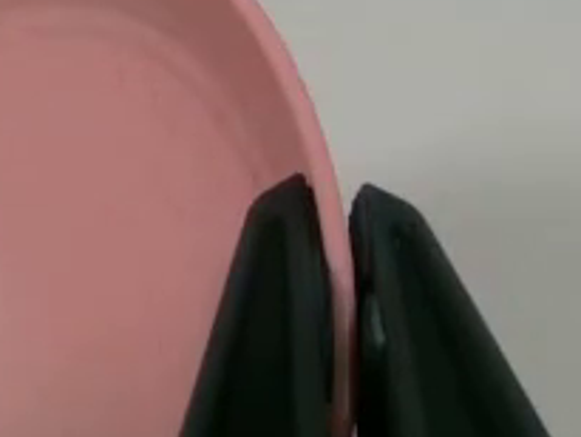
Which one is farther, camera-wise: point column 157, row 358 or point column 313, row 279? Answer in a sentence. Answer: Measured from the camera, the farther of point column 157, row 358 and point column 313, row 279 is point column 157, row 358.
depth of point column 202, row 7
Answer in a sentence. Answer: Relative to the camera, point column 202, row 7 sits at a depth of 13.9 cm.
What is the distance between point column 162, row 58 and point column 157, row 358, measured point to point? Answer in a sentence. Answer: The 3D distance between point column 162, row 58 and point column 157, row 358 comes to 4.8 cm.
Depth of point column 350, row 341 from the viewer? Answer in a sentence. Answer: The camera sees point column 350, row 341 at a depth of 10.4 cm.
